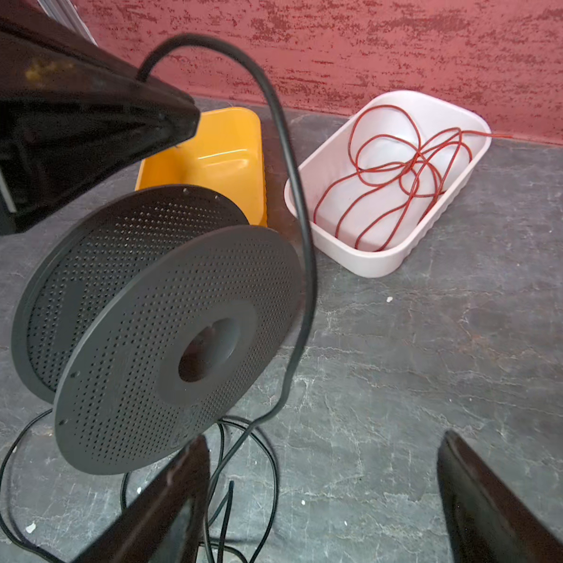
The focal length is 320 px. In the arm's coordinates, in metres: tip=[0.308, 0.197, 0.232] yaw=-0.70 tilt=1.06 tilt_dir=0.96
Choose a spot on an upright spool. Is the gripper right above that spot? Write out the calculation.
Upright spool: at (176, 341)
Going straight down, the gripper lands at: (353, 481)
Error right in the picture: about -0.100 m
Error up in the picture: about 0.067 m
Picture right, in the arm's axes = (cos(yaw), sin(yaw)) = (cos(-0.70), sin(-0.70)) = (0.765, -0.644)
Picture up, in the arm's axes = (-sin(yaw), cos(yaw)) = (0.644, 0.765)
Move = error right * picture right + error up * picture up = -0.100 * (0.765, -0.644) + 0.067 * (0.644, 0.765) = (-0.033, 0.116) m
New position = tip + move = (0.308, 0.197) + (-0.033, 0.116) = (0.275, 0.313) m
Distance to move = sqrt((-0.033)^2 + 0.116^2) = 0.121 m
Lined up (within 0.02 m)? 0.121 >= 0.02, so no
